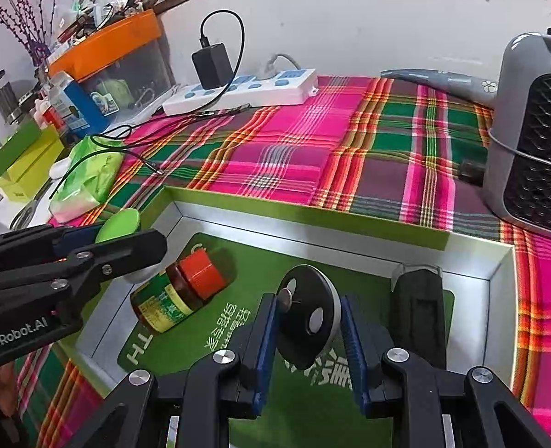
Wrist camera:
Which of the spot at pixel (137, 379) and the spot at pixel (296, 175) is the camera farther from?
The spot at pixel (296, 175)

Depth of the spot at pixel (119, 278) from the viewer?
7.2 inches

Which one is deeper in the image, the spot at pixel (313, 27) or the spot at pixel (255, 429)?
The spot at pixel (313, 27)

